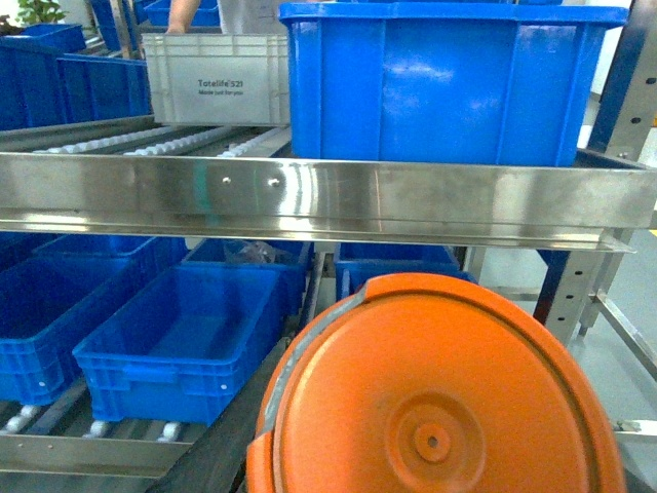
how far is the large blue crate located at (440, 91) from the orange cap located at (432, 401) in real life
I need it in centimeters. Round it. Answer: 42cm or so.
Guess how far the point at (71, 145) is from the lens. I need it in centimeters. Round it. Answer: Close to 75cm.
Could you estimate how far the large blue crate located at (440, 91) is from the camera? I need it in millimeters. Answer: About 438mm.
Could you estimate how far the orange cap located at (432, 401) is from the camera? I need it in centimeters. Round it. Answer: 8cm, roughly.
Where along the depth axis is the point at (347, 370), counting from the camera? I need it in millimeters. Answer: The camera is 81mm from the point at (347, 370).
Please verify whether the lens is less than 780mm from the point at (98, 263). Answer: no
